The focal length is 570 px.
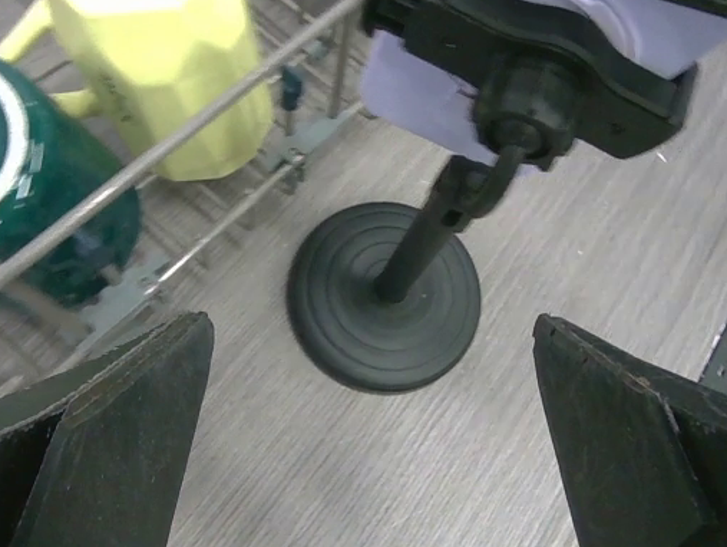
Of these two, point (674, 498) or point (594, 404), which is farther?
point (594, 404)

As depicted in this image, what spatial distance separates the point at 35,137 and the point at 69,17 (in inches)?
1.77

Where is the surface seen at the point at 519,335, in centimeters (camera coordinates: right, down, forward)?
(9.4, 3.7, 33.8)

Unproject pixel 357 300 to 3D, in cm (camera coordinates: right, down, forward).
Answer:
(-0.3, 1.5, 31.0)

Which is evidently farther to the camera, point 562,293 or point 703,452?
point 562,293

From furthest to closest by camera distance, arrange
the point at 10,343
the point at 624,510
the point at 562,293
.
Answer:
1. the point at 562,293
2. the point at 10,343
3. the point at 624,510

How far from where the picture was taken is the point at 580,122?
0.14 m

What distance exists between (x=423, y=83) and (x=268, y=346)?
0.18m

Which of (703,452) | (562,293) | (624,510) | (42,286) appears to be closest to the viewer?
(703,452)

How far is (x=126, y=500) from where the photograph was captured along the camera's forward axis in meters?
0.10

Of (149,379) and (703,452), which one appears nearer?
(703,452)

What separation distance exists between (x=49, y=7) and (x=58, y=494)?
19.5cm

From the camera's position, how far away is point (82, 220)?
0.16m

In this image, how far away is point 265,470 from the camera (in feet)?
0.95

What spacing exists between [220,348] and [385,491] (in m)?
0.12

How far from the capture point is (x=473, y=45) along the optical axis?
0.14 m

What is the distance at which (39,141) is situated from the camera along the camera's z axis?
0.630ft

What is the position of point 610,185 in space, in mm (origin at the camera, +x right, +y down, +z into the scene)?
(172, -61, 384)

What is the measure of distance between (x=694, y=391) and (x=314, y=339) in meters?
0.23

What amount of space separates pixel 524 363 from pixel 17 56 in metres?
0.30

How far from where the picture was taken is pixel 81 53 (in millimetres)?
210

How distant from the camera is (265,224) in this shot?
33.1 centimetres

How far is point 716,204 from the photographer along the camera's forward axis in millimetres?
395
